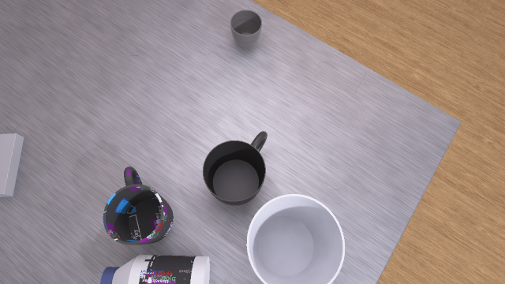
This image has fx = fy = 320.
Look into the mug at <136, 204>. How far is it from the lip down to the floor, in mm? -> 69mm
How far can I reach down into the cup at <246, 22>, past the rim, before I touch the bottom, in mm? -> 45mm
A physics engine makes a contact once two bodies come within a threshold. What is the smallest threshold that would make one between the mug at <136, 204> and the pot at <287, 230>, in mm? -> 103mm
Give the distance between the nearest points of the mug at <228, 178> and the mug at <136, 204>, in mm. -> 55mm
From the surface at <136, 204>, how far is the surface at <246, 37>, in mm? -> 298mm
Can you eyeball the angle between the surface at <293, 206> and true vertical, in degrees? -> 8°
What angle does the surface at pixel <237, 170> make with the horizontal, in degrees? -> 0°
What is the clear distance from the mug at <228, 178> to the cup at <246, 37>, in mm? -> 159mm
